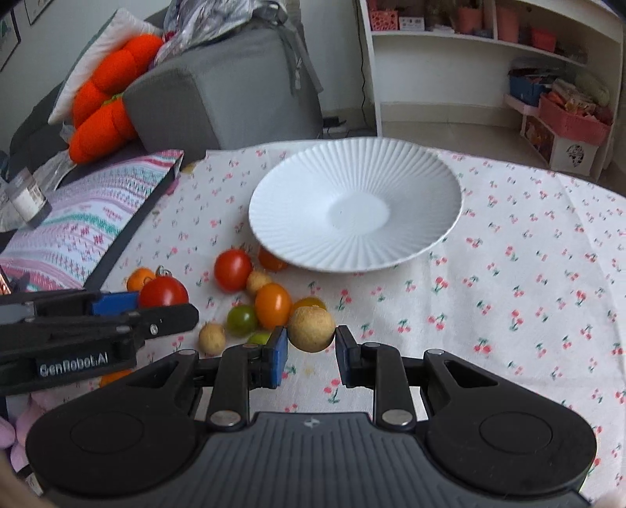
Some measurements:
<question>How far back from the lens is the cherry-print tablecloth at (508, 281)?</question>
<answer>22.3 cm</answer>
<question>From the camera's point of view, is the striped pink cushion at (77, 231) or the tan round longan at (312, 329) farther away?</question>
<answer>the striped pink cushion</answer>
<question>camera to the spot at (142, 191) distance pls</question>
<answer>40.5 cm</answer>
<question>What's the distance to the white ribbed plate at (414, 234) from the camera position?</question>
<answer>24.1 cm</answer>
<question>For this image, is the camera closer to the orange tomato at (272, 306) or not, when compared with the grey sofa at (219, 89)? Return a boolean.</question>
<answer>true</answer>
